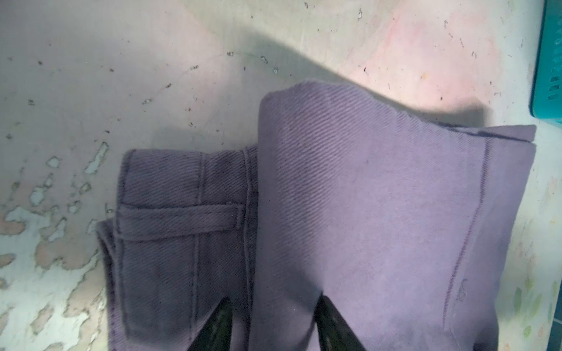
Question: I need to know which of the point at x=489, y=115 and the point at x=239, y=264 is farther from the camera.
Answer: The point at x=489, y=115.

Question: Estimate the distance from the camera to the point at x=334, y=293.
Answer: 107 mm.

Question: How far is the point at x=78, y=86 from where the picture was taken?
Answer: 91 mm.

